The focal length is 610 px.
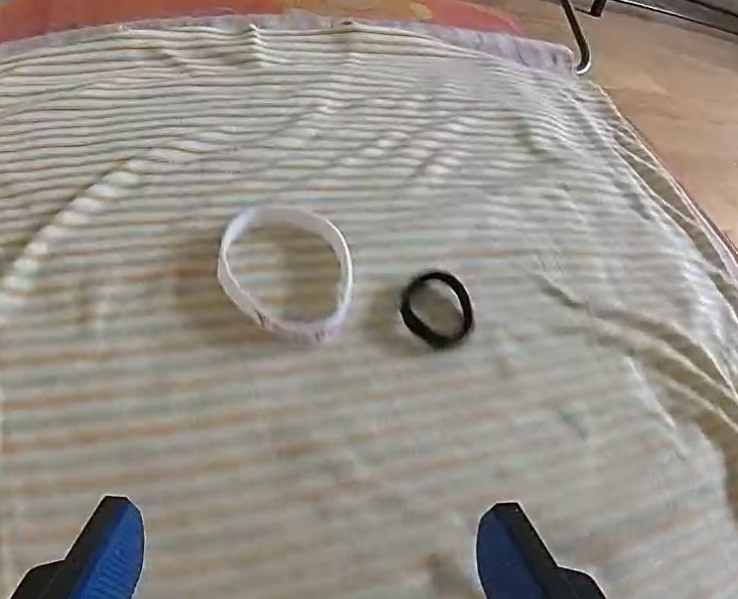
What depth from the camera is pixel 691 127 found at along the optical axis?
4.085 feet

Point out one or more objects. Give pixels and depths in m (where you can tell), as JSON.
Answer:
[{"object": "striped yellow cloth", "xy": [203, 502], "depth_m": 0.200}, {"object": "white tape ring", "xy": [286, 275]}, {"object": "black hair tie", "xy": [437, 311]}]

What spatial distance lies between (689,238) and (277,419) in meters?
0.32

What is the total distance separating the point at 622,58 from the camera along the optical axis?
1.39m

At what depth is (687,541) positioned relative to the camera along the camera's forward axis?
0.24m

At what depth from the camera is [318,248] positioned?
28.6 centimetres

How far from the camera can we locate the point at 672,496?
0.814 feet

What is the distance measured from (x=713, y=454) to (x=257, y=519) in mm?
226

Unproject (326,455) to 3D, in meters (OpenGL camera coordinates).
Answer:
(-0.015, -0.058, -0.223)

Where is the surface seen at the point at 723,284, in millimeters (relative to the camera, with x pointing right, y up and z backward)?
(243, 15, -369)

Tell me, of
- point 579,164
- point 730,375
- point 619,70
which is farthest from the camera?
point 619,70

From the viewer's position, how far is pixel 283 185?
1.019 ft

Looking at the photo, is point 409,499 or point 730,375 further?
point 730,375

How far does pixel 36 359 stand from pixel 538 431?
0.21 metres

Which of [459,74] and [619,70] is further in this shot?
[619,70]

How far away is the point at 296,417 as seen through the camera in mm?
230

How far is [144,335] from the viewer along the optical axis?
236 mm

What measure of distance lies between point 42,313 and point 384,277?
0.15m
